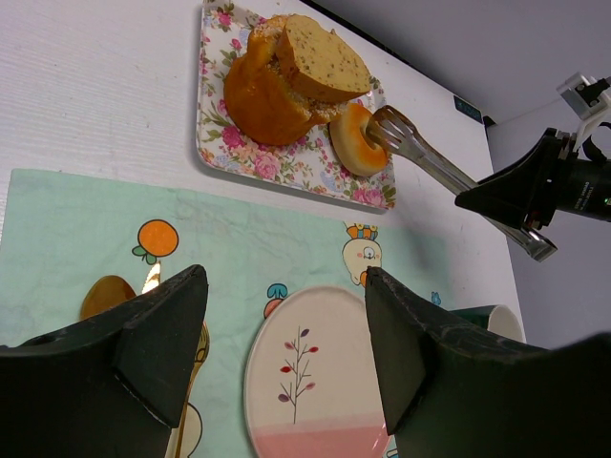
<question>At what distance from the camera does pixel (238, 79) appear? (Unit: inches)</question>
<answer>It's 15.0 in away.</answer>
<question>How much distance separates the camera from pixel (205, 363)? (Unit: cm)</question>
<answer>I'd say 32.8 cm.</answer>
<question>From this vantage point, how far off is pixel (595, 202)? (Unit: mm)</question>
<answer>Roughly 370 mm.</answer>
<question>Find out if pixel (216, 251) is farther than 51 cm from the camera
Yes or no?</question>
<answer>no</answer>
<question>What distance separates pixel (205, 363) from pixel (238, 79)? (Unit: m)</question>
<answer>My estimate is 0.277 m.</answer>
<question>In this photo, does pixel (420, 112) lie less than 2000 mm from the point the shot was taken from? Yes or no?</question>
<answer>yes</answer>
